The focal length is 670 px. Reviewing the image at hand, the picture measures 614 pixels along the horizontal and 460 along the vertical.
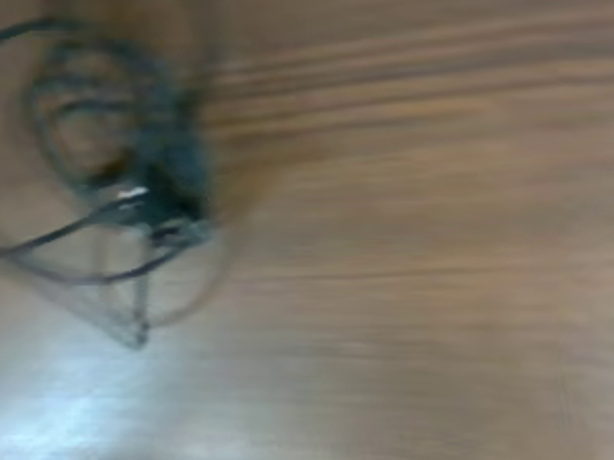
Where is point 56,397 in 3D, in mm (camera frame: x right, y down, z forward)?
(-159, 106, 412)

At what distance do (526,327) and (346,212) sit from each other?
0.312ft

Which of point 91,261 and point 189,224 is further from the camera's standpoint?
point 91,261

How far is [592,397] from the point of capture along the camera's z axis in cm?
28.9

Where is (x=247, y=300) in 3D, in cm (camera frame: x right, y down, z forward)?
(-3.1, 3.7, 34.2)

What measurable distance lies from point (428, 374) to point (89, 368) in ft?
0.677

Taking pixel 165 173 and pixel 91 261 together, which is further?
pixel 91 261

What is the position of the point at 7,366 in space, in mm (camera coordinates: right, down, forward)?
(-195, 89, 422)

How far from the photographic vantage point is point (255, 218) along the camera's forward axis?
0.329 metres

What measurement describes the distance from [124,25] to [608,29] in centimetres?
21.7

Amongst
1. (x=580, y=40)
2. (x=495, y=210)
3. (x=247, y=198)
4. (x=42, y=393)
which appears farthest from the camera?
(x=42, y=393)

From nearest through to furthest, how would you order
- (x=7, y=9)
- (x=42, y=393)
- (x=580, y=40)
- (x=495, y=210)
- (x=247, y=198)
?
(x=580, y=40), (x=495, y=210), (x=247, y=198), (x=7, y=9), (x=42, y=393)

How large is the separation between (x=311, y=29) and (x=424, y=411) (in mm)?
185

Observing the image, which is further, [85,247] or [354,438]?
[85,247]

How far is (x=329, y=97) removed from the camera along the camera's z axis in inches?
11.85

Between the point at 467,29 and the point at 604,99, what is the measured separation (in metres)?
0.060

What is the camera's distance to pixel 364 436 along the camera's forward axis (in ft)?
1.101

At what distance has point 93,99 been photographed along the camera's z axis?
1.139 feet

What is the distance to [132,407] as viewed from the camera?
0.390 m

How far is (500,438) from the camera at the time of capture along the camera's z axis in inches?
12.16

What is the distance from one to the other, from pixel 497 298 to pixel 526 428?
6.4cm

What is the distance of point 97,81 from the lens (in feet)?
1.127

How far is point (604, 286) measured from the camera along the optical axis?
10.90 inches
